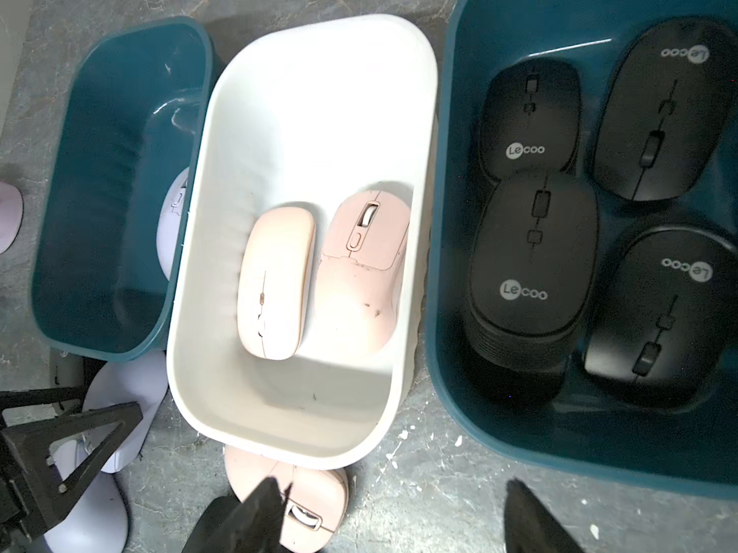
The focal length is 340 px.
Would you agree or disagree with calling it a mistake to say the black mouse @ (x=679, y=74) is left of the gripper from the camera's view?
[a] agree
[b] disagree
a
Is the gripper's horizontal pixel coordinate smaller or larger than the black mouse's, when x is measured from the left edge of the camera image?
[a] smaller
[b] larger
a
